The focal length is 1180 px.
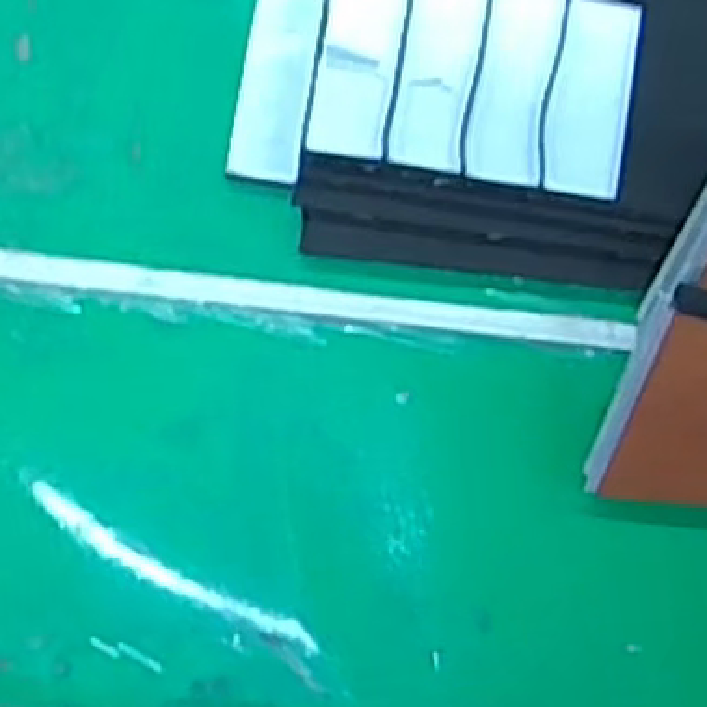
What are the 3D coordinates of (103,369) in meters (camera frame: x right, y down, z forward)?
(-0.089, 0.006, 0.449)

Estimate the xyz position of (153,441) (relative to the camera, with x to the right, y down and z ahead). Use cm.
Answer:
(-7.1, 3.2, 44.7)

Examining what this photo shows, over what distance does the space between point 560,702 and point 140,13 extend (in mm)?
302

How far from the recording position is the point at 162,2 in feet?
1.517

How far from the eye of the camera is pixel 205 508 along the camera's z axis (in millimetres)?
446

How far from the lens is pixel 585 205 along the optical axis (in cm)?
42.4

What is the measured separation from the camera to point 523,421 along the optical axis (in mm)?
437

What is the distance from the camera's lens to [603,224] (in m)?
0.425

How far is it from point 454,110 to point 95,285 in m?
0.146

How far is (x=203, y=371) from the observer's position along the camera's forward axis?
17.60 inches

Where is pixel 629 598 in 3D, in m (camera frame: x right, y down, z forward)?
(0.102, 0.091, 0.428)

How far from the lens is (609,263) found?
0.431 metres

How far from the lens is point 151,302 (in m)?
0.450

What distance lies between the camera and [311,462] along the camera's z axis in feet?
1.456

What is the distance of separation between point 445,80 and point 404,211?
0.162 ft

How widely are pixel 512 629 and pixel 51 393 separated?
0.189 metres

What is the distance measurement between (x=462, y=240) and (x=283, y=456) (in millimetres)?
103

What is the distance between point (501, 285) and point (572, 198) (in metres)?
0.044
